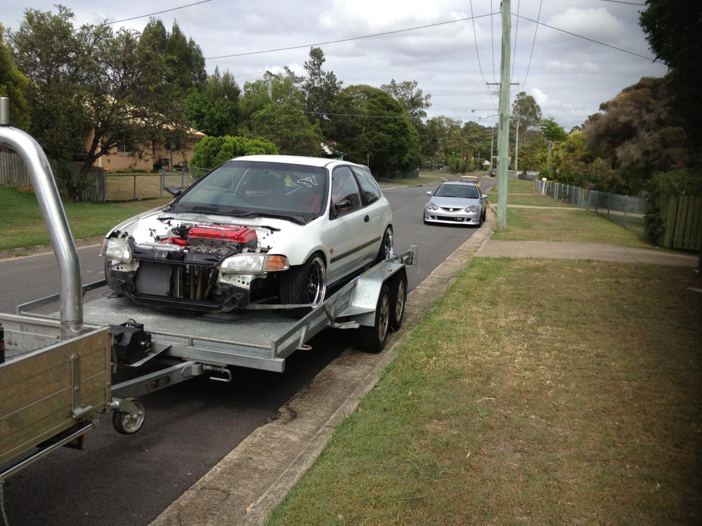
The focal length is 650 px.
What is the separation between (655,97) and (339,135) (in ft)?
140

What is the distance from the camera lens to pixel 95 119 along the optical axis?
22.9 m

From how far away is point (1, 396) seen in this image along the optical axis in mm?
2656

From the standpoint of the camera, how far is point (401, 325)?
7.98 meters

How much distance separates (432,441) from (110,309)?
2963 millimetres

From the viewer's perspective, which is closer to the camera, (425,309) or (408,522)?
(408,522)

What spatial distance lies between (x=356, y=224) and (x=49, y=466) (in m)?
4.14

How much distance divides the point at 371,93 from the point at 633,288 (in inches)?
2652

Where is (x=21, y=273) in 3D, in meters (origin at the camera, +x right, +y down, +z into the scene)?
(-5.24, 0.16, 10.38)

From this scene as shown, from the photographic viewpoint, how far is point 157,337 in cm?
485

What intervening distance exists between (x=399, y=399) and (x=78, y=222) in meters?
14.5

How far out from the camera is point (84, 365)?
315 centimetres

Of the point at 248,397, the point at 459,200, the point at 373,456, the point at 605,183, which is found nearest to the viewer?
the point at 373,456

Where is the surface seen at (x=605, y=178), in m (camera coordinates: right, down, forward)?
(13.06, -4.33, 33.53)

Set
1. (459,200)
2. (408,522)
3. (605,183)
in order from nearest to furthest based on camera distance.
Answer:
(408,522) → (459,200) → (605,183)

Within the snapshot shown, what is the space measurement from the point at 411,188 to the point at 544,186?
1075 cm

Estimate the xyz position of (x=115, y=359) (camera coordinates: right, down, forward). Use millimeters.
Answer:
(-1329, 544, 3689)

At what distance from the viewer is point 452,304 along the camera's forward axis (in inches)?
352

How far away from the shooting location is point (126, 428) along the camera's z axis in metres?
3.80

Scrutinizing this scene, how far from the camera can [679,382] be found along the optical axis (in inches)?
233

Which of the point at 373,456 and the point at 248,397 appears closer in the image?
the point at 373,456

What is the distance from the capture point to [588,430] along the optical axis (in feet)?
15.8

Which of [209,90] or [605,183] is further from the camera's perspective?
[209,90]
